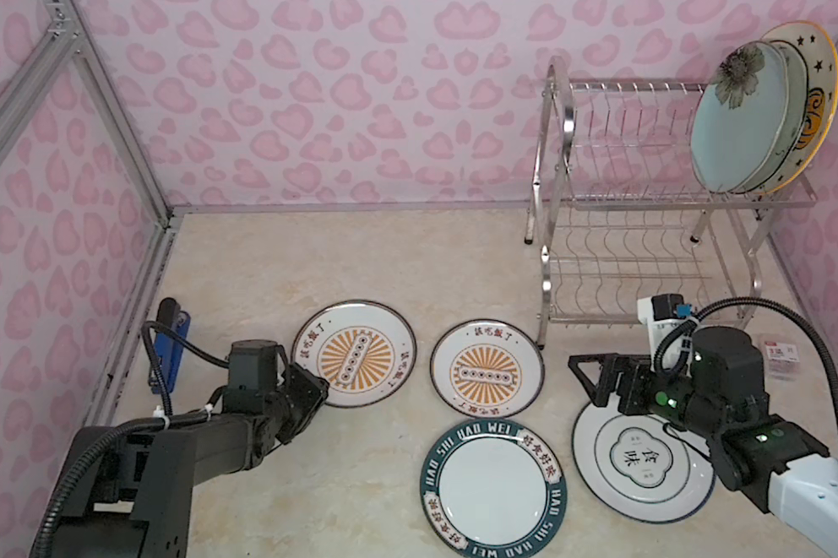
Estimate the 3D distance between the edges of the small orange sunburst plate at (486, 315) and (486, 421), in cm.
17.8
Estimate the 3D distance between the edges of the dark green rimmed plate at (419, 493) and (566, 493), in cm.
20.0
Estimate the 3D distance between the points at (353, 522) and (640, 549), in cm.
38.2
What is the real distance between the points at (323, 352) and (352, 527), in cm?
27.9
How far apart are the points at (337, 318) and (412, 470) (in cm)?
28.3
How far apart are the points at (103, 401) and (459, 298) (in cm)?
60.6
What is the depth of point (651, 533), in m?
0.85
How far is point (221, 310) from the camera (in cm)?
108.6
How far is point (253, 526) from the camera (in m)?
0.85
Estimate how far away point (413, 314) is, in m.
1.08
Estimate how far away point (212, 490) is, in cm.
88.6
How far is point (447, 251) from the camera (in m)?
1.18
